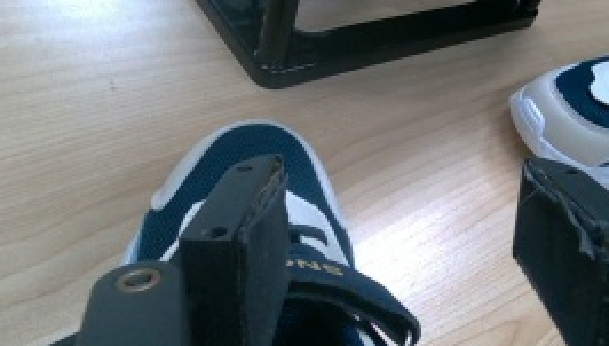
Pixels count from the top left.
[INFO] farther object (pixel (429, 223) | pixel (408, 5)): pixel (408, 5)
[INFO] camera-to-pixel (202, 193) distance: 188 mm
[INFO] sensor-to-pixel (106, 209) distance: 229 mm
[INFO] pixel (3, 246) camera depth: 211 mm
